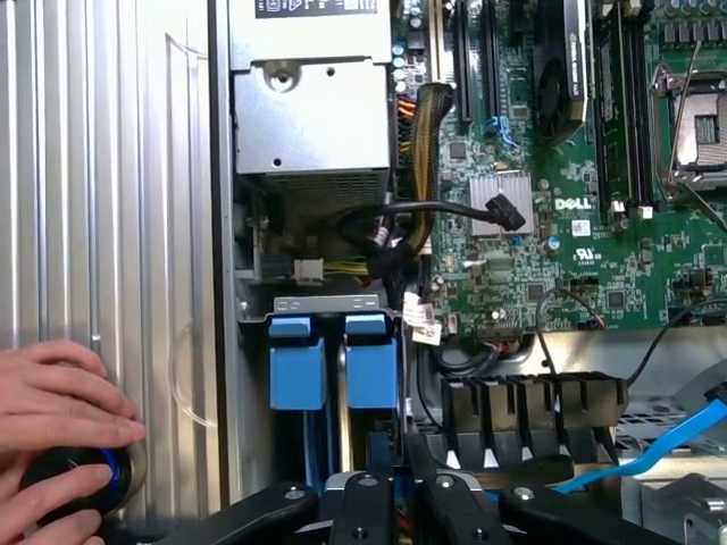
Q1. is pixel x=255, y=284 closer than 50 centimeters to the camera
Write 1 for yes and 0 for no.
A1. 1

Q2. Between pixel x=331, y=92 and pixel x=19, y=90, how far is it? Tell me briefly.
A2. From pixel x=19, y=90 to pixel x=331, y=92 it is 33 centimeters.

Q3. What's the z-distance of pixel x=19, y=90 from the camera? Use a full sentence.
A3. Relative to the camera, pixel x=19, y=90 sits at a depth of 36 centimeters.

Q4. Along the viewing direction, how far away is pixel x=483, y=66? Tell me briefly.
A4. The z-distance from the camera to pixel x=483, y=66 is 33 centimeters.

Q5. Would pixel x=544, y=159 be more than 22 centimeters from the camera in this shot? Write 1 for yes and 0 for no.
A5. 1

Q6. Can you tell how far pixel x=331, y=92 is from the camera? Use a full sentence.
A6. In this image, the depth of pixel x=331, y=92 is roughly 19 centimeters.

